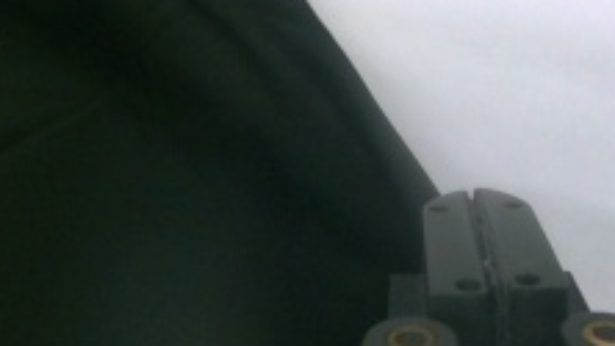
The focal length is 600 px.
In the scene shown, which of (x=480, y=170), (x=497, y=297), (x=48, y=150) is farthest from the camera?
(x=48, y=150)

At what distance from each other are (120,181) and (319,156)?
62 mm

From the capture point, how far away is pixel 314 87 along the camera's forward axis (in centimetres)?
18.1

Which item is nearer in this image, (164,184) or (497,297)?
(497,297)

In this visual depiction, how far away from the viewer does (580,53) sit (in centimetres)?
15.6

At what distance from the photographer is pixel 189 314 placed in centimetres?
18.2

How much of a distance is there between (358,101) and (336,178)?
23mm

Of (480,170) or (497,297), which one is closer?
(497,297)

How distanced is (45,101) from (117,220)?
0.146 feet

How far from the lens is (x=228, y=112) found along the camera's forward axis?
18.9 cm

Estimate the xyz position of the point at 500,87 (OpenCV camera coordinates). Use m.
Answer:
(0.054, -0.024, 0.163)

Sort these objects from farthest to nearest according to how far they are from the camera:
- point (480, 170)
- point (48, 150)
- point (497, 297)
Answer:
point (48, 150) > point (480, 170) > point (497, 297)

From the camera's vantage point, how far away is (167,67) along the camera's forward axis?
0.195m

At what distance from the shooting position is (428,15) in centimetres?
17.4

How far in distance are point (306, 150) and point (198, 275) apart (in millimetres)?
49

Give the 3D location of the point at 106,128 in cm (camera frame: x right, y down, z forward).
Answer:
(-6.0, -1.3, 19.9)

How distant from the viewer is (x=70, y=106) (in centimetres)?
20.1

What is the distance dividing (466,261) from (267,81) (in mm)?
112

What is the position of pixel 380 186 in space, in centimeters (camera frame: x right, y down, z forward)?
(2.1, 0.4, 17.3)

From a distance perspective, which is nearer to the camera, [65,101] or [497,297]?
[497,297]

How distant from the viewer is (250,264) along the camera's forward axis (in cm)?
18.4

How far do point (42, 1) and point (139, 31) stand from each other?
32 mm

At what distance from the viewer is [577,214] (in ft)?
0.494
